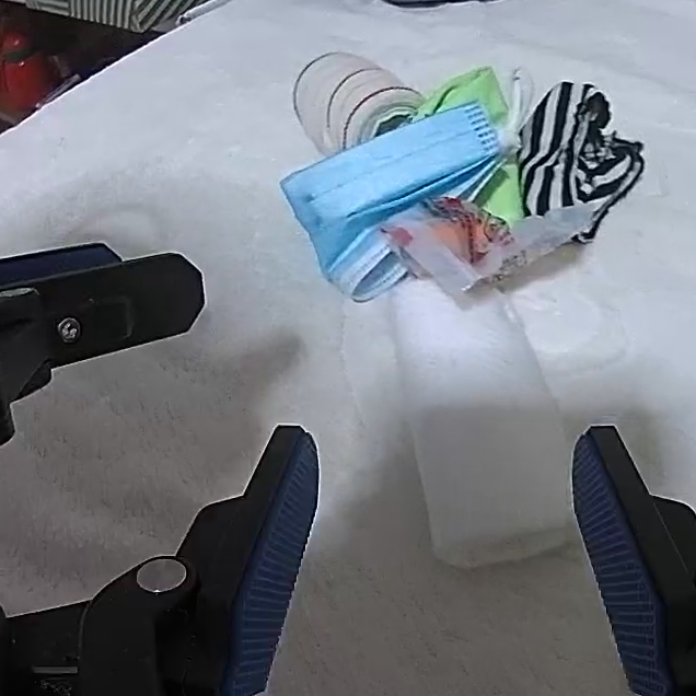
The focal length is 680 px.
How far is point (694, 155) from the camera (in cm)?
33.0
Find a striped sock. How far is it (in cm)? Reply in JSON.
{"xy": [576, 154], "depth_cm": 27.3}
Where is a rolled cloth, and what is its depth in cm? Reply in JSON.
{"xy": [346, 94], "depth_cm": 28.0}
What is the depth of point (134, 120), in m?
0.353
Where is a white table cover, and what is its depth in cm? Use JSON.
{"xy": [116, 154], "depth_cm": 32.8}
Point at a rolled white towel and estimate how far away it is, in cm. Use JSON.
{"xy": [477, 417], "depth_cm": 19.6}
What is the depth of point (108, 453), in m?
0.202
